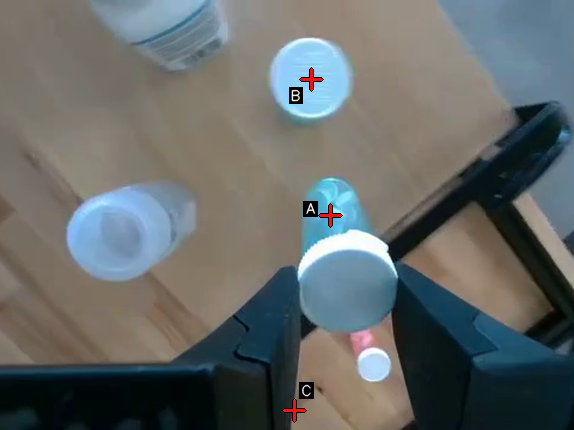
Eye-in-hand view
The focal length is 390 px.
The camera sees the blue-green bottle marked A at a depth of 12 cm.
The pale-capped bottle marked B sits 13 cm from the camera.
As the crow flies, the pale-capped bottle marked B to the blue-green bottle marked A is 5 cm.
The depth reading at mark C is 39 cm.
